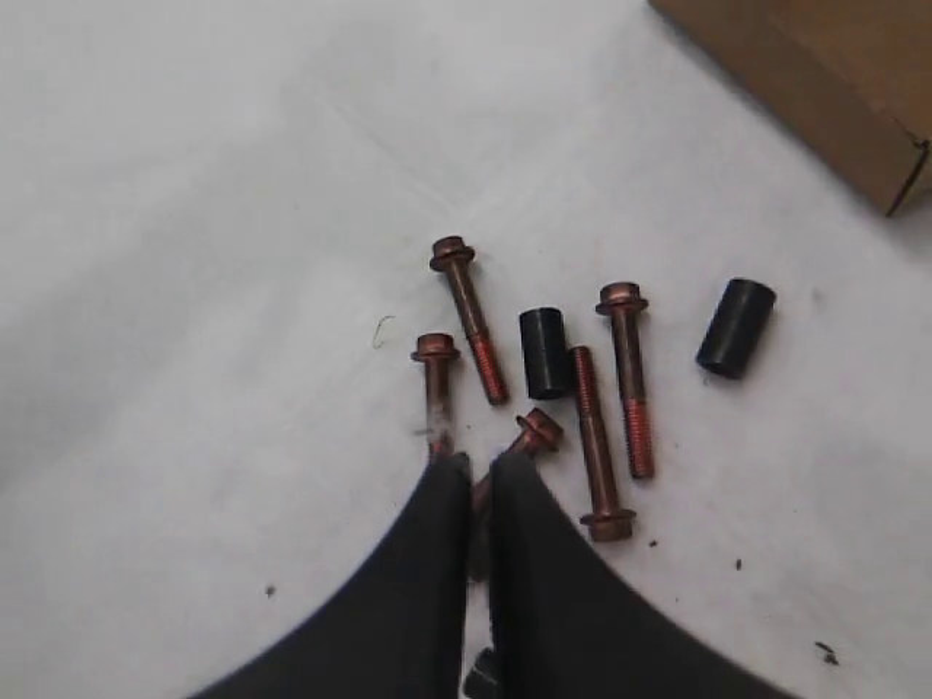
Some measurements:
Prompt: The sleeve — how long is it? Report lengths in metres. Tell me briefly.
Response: It's 0.037 m long.

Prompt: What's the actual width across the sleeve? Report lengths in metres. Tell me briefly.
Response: Around 0.018 m across.

